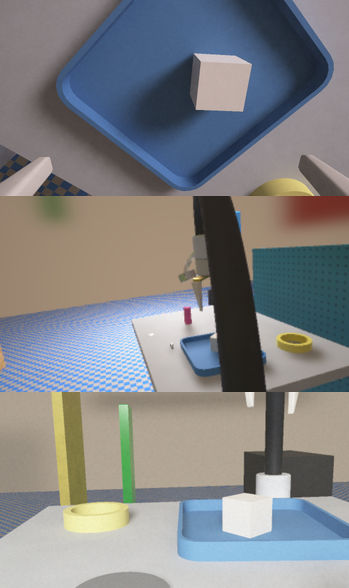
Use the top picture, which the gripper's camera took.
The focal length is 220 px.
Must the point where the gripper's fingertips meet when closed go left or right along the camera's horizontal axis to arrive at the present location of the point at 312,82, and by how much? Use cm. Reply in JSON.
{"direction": "right", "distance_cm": 15.6}

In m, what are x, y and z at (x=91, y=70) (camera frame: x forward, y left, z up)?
(0.233, 0.089, 0.029)

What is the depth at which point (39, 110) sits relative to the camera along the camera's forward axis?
24.9 centimetres

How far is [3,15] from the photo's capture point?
0.213 m

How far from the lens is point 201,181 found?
0.270 metres

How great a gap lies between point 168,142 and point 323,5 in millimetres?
226

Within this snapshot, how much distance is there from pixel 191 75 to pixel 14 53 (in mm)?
185

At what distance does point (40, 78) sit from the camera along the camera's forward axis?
237 mm

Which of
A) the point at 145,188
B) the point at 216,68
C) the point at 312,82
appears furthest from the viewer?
the point at 145,188

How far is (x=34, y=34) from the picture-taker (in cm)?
22.1

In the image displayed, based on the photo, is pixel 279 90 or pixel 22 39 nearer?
pixel 22 39

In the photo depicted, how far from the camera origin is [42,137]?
26.1 centimetres

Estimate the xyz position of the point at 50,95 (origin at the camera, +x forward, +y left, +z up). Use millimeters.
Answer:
(243, 138, 3)

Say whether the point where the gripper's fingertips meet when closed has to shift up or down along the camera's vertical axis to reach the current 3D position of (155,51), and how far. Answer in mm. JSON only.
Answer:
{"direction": "up", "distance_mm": 75}

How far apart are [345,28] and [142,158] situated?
26.6cm

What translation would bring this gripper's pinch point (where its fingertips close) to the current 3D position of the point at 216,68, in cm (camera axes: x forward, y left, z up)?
(10.3, -3.6, 5.3)

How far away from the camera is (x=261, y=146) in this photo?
0.283 meters

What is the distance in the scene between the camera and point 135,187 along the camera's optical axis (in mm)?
295

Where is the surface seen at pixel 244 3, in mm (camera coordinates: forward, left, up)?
(219, -71, 94)

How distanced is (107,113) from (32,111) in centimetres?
8.5

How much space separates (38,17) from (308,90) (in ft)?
0.960

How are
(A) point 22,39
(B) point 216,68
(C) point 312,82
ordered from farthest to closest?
1. (C) point 312,82
2. (A) point 22,39
3. (B) point 216,68

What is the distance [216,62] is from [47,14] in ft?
0.561

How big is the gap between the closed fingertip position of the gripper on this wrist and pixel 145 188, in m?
0.231

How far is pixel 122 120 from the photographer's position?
25.6cm

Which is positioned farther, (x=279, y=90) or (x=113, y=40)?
(x=279, y=90)

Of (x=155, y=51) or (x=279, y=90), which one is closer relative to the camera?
(x=155, y=51)
